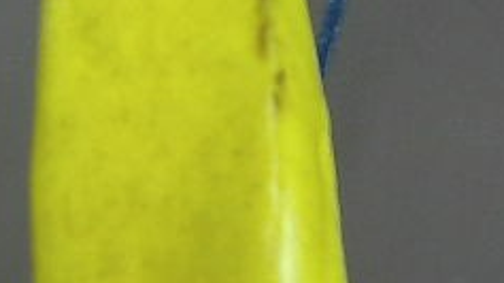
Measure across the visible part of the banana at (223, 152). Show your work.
Actual span ≈ 4.0 cm
Endpoints: (33, 176), (329, 140)
Span in the image = √((329 - 33)² + (176 - 140)²) = 298 px
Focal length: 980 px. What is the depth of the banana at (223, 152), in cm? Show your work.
Distance from the camera = focal length × actual span / span in the image = 980 × 4.0 / 298 = 13.2 cm
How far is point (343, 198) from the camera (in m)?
0.424
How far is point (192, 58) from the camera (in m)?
0.127
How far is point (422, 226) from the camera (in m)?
0.406
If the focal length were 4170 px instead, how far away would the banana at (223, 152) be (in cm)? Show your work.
Distance from the camera = focal length × actual span / span in the image = 4170 × 4.0 / 298 = 56.0 cm
